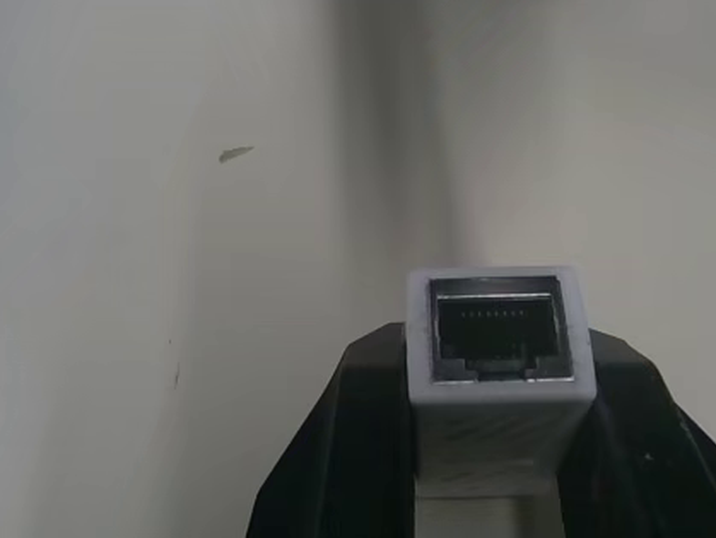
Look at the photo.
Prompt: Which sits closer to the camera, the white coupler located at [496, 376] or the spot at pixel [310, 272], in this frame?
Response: The white coupler located at [496, 376]

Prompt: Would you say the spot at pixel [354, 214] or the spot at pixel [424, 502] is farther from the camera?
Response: The spot at pixel [354, 214]

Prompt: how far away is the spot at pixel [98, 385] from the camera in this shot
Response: About 11.3cm

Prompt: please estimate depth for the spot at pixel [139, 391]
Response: About 11.1cm

